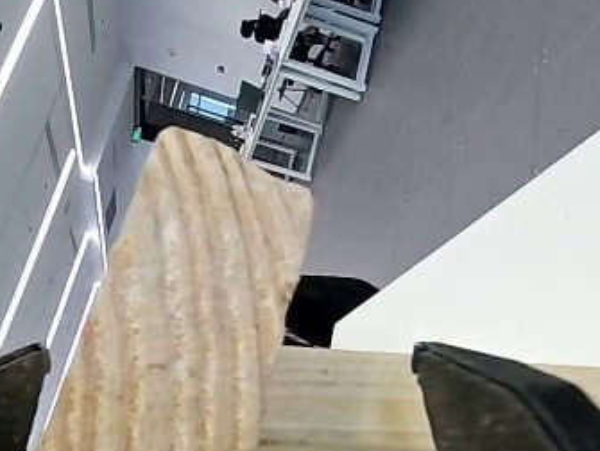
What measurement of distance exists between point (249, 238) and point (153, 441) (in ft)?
0.121

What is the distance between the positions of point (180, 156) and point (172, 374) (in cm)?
4.3

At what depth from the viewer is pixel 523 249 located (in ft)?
1.394

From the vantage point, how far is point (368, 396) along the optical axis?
109 mm

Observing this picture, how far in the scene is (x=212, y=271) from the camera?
0.086 m

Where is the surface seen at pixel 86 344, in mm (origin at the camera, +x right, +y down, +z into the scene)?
(-31, 17, 76)

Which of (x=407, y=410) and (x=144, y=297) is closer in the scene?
(x=144, y=297)

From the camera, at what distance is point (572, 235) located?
1.248 ft

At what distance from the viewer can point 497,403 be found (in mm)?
72

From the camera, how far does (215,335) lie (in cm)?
8.0

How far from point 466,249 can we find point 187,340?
1.503 ft

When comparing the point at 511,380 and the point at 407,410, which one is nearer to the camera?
the point at 511,380

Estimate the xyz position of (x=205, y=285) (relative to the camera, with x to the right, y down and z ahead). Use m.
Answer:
(-0.015, 0.009, 0.084)

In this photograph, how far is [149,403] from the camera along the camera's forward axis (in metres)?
0.071

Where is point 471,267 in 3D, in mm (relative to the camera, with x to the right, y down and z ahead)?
(145, 38, 484)

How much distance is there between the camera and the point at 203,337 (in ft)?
0.260

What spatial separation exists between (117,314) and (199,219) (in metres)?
0.021

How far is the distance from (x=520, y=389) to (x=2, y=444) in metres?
0.073

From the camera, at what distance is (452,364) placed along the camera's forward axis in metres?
0.085

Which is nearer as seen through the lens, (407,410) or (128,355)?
(128,355)
